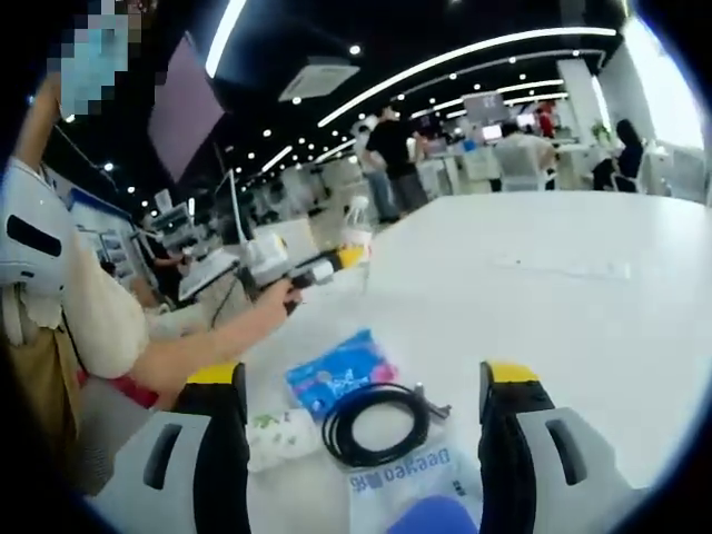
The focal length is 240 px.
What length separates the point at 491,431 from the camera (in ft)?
0.200

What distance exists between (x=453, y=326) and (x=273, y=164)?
209.82 inches

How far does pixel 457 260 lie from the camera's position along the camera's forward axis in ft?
1.536

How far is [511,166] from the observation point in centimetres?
167.2

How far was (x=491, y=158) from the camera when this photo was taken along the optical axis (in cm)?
373.9

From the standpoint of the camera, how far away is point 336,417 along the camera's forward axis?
0.221 m

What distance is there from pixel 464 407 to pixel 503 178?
2272 millimetres

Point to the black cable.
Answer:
(373, 423)

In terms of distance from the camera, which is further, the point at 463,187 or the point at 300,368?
the point at 463,187

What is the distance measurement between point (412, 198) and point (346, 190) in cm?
287.3

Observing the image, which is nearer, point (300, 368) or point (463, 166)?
point (300, 368)

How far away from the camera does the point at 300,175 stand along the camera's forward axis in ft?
15.714

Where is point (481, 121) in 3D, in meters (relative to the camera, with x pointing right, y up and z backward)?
(1.555, 1.817, -2.372)

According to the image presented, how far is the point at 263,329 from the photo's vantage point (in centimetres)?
32.8

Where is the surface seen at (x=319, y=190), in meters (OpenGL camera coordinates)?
(-0.897, 1.559, -4.948)

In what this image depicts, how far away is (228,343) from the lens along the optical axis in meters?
0.289

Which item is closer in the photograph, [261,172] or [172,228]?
[172,228]

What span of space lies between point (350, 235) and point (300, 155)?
5.102m
